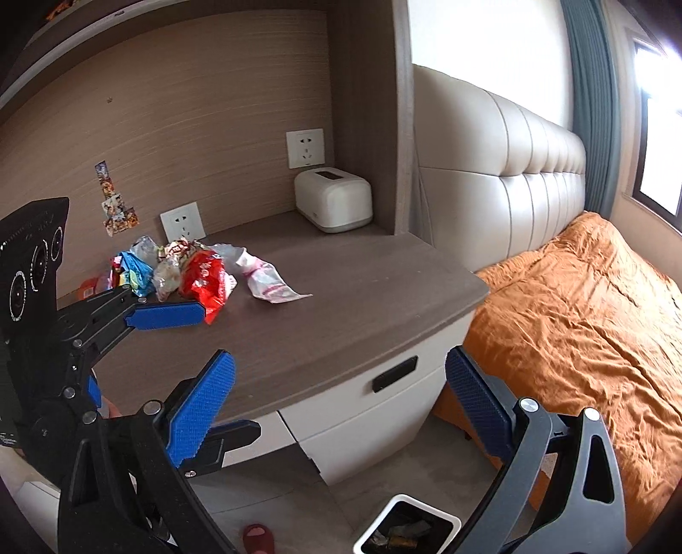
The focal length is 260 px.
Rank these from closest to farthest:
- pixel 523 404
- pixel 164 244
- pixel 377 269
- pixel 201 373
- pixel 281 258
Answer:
1. pixel 523 404
2. pixel 201 373
3. pixel 377 269
4. pixel 281 258
5. pixel 164 244

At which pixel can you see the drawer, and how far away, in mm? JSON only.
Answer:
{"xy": [362, 405], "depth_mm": 358}

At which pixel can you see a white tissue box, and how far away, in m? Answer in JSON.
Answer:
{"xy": [333, 199], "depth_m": 0.443}

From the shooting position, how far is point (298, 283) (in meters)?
0.370

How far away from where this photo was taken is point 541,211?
30.64 inches

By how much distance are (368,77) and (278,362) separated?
0.470 m

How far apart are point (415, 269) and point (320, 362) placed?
20.8cm

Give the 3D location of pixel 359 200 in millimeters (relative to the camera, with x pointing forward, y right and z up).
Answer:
(464, 35, 146)

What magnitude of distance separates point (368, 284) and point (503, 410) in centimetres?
29.7

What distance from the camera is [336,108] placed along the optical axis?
487 mm

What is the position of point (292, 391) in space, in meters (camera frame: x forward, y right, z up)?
(0.231, -0.045, -0.106)

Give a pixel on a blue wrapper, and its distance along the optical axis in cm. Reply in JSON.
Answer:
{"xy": [134, 266], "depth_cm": 32.1}

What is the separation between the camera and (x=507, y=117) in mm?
547

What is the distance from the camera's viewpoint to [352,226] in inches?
19.15

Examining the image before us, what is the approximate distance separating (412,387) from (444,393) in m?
0.425

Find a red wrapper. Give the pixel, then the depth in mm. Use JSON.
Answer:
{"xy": [203, 277], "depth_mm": 295}

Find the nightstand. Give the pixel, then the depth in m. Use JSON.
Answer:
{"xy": [341, 307], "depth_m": 0.325}

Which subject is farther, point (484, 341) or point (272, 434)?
point (484, 341)

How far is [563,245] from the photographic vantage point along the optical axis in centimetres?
92.9

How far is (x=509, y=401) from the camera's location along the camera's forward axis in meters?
0.069

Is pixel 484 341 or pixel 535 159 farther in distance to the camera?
pixel 535 159

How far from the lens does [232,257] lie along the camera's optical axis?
1.197 feet

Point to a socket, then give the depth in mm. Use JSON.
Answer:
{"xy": [182, 222], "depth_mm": 473}
